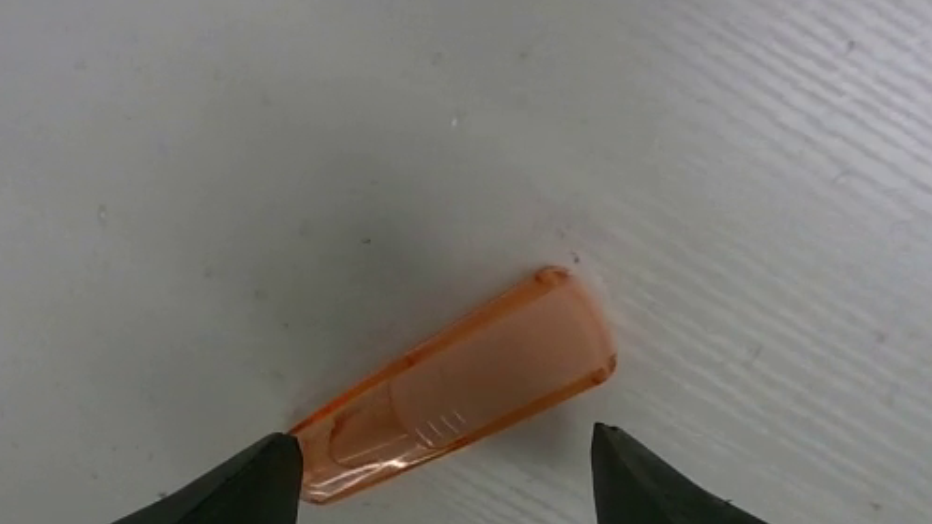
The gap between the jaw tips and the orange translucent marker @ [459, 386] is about 15 mm.
